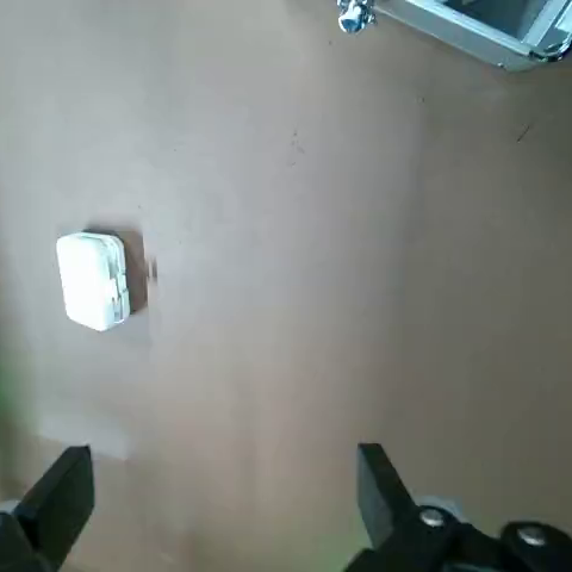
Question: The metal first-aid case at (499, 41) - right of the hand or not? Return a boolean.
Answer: True

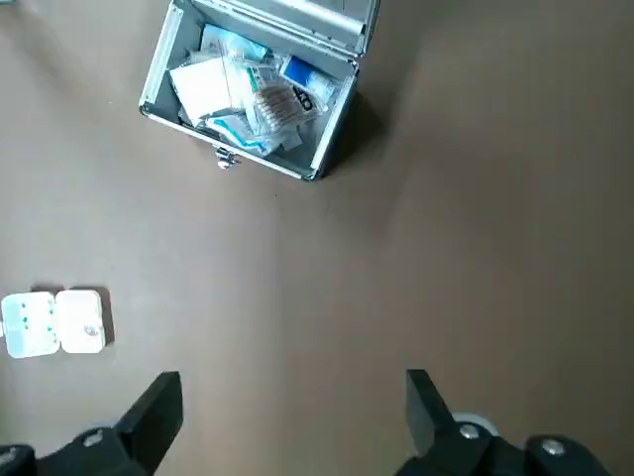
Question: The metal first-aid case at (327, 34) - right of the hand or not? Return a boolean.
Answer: True

